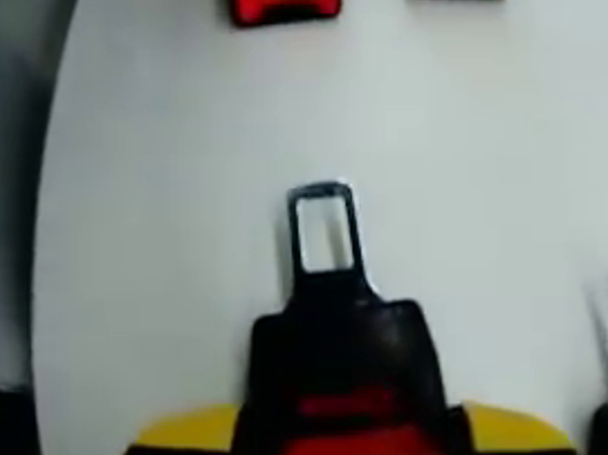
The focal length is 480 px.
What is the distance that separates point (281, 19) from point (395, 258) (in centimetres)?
12.0

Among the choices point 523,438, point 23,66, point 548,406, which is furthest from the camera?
point 23,66

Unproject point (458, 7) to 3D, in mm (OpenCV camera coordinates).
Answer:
(75, -108, 207)

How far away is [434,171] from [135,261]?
0.110m

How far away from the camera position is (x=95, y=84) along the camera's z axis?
0.193 metres

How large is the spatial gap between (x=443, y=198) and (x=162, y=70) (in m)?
0.129

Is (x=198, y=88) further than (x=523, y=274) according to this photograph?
Yes

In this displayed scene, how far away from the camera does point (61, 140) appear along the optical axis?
7.07 inches

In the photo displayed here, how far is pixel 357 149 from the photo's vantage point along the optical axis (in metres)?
0.172

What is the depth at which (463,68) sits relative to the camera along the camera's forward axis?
188 mm

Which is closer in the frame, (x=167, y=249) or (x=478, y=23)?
(x=167, y=249)

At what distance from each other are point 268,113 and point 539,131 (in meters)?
0.110

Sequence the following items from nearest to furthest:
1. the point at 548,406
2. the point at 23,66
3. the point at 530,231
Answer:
the point at 548,406, the point at 530,231, the point at 23,66

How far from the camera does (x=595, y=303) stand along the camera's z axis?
0.142 m

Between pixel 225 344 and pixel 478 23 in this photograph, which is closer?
pixel 225 344

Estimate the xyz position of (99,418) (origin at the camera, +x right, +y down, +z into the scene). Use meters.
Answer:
(-0.065, 0.061, 0.133)

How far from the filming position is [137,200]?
166 millimetres

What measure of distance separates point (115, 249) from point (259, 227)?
5.2cm

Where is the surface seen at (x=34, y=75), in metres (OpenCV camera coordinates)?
(-0.147, -0.079, 0.218)

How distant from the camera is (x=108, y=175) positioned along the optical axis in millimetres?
171

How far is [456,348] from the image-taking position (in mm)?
139

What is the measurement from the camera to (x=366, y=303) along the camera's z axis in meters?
0.131

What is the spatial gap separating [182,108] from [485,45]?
0.137 meters
